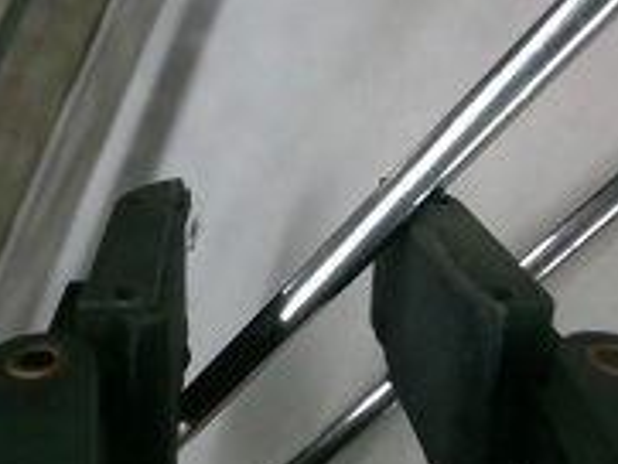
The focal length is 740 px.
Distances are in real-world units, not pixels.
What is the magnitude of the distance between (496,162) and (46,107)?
0.289 feet

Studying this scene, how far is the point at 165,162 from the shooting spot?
147 millimetres

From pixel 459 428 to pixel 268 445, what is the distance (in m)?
0.06

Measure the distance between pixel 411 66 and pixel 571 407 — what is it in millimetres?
96

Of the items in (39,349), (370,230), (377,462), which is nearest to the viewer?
(39,349)

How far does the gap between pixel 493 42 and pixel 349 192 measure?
0.139 feet

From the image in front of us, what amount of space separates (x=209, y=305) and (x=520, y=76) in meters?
0.08

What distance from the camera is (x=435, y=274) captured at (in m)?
0.08

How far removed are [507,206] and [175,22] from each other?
3.09 inches

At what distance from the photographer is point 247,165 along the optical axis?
14.5 centimetres

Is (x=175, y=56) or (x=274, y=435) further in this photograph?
(x=175, y=56)

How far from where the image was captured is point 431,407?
0.272 feet

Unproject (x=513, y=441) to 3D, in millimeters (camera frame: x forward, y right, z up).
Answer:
(75, 19, -20)

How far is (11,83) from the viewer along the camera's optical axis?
5.05 inches

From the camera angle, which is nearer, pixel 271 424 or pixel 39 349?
pixel 39 349

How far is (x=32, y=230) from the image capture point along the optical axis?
14.4 centimetres

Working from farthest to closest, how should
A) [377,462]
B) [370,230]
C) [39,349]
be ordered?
[377,462], [370,230], [39,349]

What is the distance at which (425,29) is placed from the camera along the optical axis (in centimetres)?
15.2

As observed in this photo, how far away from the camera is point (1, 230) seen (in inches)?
5.47

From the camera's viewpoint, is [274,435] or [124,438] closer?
[124,438]

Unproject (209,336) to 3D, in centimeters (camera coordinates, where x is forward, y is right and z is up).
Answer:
(13.5, -1.8, -1.9)

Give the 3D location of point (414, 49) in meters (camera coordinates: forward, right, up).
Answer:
(0.150, 0.021, 0.037)

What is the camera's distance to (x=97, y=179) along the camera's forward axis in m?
0.15
